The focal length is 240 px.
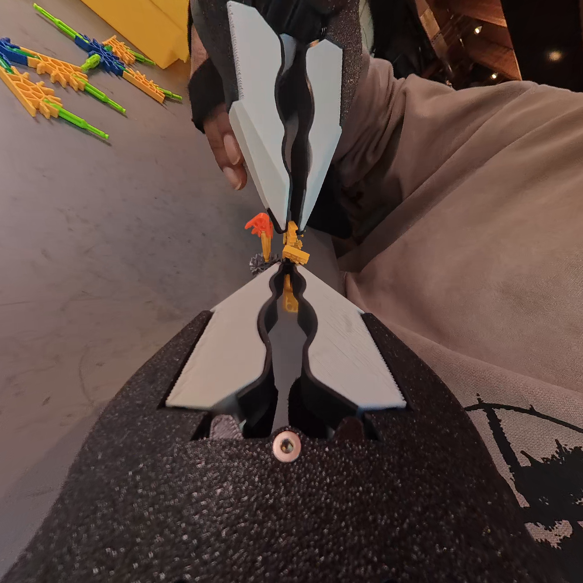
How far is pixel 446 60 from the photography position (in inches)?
192.74

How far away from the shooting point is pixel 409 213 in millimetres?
330

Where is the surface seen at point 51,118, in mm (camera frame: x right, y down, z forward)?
(-168, -121, 171)

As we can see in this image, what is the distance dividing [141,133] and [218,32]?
0.531 ft

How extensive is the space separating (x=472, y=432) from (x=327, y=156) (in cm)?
14.0

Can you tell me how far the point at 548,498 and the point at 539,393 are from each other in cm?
6.4

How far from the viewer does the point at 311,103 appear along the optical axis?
0.434ft

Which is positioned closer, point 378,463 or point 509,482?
point 378,463

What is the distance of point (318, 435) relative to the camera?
183 millimetres

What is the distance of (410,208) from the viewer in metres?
0.327

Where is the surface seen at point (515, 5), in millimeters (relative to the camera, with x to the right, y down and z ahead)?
(2695, -3436, 2940)

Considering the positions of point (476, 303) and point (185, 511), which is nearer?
point (185, 511)

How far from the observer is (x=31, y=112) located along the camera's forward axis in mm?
161

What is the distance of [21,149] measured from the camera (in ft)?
0.484

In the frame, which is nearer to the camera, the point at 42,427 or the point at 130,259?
the point at 42,427

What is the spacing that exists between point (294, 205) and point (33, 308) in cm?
13.9

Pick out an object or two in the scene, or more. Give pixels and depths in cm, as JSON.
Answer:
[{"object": "yellow bin", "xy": [148, 28], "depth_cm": 27.8}, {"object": "grey bench", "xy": [79, 252], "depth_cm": 14.1}, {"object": "tan sweatshirt", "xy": [457, 220], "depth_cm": 26.5}]

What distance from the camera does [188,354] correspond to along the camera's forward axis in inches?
3.08
